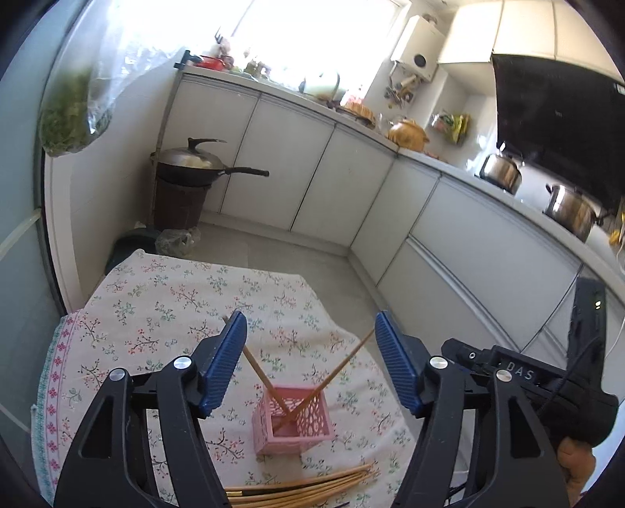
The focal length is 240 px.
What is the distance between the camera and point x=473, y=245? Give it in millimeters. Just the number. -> 732
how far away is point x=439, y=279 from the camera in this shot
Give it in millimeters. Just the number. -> 849
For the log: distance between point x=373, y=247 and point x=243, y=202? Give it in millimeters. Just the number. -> 731
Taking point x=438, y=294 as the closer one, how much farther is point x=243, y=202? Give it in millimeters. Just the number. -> 352
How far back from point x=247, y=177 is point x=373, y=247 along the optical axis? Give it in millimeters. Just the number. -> 170
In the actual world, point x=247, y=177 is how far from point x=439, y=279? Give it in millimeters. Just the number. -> 987
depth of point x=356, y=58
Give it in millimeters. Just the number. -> 1330
